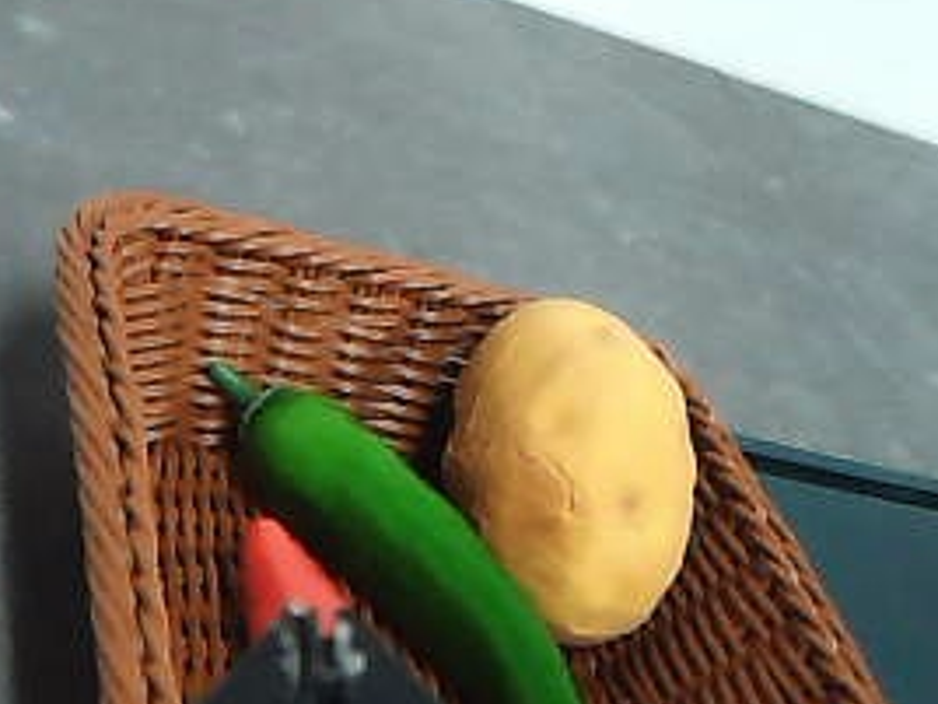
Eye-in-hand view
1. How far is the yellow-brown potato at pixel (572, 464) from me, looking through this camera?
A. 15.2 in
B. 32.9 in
A.
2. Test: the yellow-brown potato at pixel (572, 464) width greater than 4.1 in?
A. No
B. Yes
A.
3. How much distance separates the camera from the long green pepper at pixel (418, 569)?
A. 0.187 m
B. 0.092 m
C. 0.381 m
C.
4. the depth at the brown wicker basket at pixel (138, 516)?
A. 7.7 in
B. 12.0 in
B.
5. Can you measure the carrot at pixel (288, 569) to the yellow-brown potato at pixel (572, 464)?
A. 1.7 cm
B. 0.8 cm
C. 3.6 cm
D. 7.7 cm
D.
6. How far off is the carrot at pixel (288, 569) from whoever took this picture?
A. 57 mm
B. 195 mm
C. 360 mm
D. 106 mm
C.
